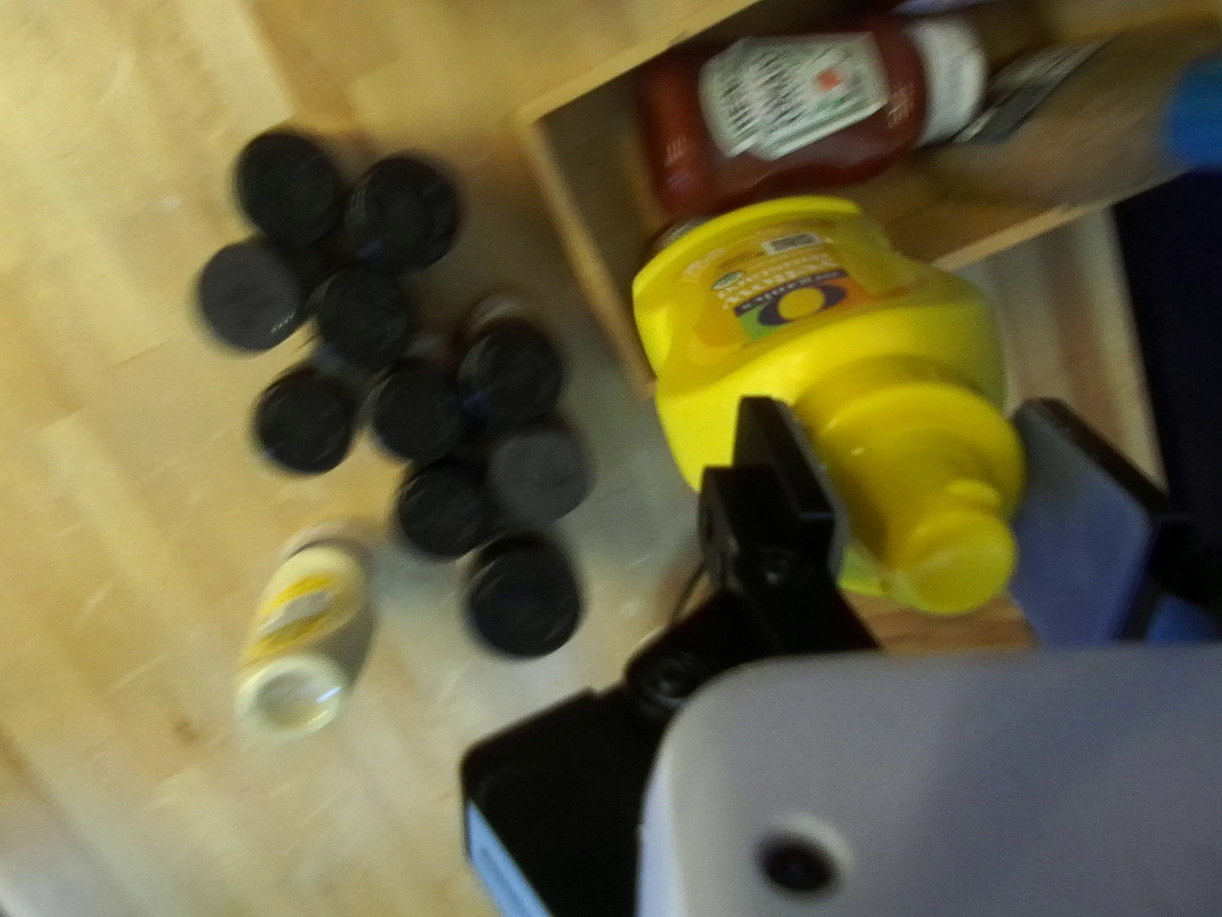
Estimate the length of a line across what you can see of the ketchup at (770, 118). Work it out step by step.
True size ≈ 15.4 cm
Edge pixels: (646, 139), (981, 83)
Apparent size = √((981 - 646)² + (139 - 83)²) = 340 px
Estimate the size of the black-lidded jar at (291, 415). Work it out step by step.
True size ≈ 4.2 cm
Edge pixels: (258, 401), (351, 442)
Apparent size = √((351 - 258)² + (442 - 401)²) = 102 px
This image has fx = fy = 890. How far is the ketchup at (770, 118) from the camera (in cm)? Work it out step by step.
Depth = focal length · true size / apparent size = 890 · 15.4 / 340 = 40.3 cm
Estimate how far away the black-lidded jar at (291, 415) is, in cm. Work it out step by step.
Depth = focal length · true size / apparent size = 890 · 4.2 / 102 = 36.6 cm
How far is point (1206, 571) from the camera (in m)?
0.115
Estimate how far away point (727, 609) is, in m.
0.113
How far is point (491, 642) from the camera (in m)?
0.397
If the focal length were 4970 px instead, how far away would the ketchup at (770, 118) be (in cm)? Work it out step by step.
Depth = focal length · true size / apparent size = 4970 · 15.4 / 340 = 225.1 cm
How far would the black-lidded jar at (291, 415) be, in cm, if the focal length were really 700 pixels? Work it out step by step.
Depth = focal length · true size / apparent size = 700 · 4.2 / 102 = 28.8 cm
